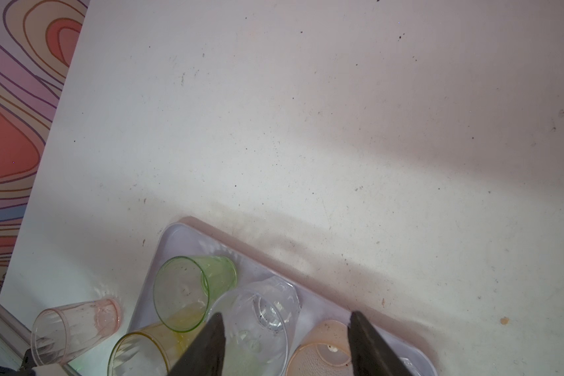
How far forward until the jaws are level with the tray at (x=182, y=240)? 21.1 cm
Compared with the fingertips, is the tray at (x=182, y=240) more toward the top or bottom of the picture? top
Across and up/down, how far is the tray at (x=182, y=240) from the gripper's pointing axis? 15.8 cm left and 11.6 cm down
